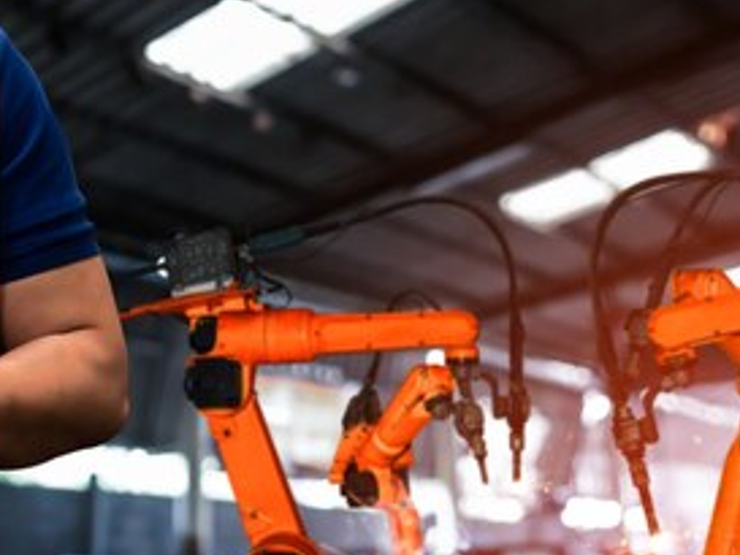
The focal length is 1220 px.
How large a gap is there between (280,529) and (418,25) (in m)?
3.85

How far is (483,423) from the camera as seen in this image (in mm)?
4099

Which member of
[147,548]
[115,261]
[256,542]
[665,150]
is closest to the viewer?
[256,542]

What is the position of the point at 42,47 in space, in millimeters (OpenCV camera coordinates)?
(-1735, -1226, 6350)

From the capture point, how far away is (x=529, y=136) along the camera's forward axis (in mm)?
8171

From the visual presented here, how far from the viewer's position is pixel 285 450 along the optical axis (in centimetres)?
910

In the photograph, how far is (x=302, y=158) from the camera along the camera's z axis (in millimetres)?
8237

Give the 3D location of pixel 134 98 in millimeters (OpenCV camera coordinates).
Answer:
(-1375, -1049, 7062)

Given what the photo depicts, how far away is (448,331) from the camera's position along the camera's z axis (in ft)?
13.6

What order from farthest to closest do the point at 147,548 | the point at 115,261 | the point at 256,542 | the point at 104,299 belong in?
the point at 147,548 > the point at 115,261 > the point at 256,542 > the point at 104,299

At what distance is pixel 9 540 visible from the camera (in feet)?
30.5

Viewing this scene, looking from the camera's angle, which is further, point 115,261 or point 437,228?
point 437,228

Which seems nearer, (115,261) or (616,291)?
(115,261)

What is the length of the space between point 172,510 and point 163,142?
13.4 ft

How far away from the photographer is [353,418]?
4601 millimetres

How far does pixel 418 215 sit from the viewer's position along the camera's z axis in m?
8.76

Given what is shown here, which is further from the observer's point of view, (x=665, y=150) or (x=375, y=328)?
(x=665, y=150)

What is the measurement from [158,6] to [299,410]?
3.93 metres

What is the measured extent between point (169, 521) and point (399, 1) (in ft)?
18.6

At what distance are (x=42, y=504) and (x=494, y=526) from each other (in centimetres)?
368

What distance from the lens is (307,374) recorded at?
373 inches

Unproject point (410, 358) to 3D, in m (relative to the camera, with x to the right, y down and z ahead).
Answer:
(0.32, 0.66, 9.99)

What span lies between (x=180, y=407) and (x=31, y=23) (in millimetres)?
4529
